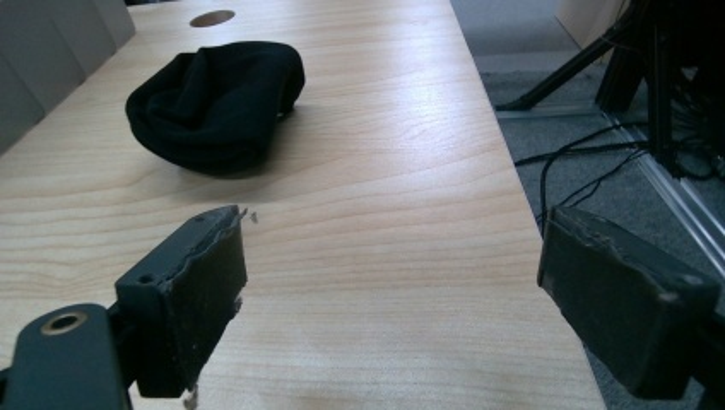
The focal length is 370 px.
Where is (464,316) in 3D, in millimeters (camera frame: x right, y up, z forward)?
(37, -41, 134)

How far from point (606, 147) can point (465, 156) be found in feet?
3.748

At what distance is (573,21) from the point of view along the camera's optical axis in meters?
1.549

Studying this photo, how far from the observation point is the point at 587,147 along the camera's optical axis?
3.643 ft

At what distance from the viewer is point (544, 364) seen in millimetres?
119

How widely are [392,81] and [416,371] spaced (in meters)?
0.197

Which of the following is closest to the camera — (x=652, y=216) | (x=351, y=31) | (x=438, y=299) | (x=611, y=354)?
(x=611, y=354)

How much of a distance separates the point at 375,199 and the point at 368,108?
8.1 cm

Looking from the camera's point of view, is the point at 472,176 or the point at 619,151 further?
the point at 619,151

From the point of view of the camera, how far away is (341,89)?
0.257m

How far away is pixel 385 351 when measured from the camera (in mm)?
128

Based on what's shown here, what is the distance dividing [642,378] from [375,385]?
0.077m

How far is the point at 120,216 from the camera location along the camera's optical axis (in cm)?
19.1

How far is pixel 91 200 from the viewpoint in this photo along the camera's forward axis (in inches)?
7.97

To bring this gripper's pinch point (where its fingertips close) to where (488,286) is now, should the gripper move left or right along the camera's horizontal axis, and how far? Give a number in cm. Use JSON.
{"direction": "right", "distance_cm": 3.9}

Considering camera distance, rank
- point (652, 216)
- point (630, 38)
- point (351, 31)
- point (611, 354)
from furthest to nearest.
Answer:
1. point (630, 38)
2. point (652, 216)
3. point (351, 31)
4. point (611, 354)

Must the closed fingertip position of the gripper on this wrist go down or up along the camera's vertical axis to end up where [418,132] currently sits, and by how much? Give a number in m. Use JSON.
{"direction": "up", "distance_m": 0.048}

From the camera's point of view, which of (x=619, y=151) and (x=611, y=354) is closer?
(x=611, y=354)

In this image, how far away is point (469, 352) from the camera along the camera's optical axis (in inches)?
4.91

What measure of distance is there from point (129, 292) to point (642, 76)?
1.428 meters

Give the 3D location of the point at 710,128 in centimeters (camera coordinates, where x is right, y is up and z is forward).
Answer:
(92.2, 20.0, 97.7)

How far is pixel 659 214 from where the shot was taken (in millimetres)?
921

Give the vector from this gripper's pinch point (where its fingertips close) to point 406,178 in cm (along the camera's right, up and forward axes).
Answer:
(1.3, 2.0, 7.5)

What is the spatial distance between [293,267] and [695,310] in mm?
128

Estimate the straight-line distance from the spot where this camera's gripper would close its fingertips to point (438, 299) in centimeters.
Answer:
4.4

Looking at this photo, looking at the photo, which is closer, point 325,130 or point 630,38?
point 325,130

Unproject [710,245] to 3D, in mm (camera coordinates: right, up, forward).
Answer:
(800, -93, 848)
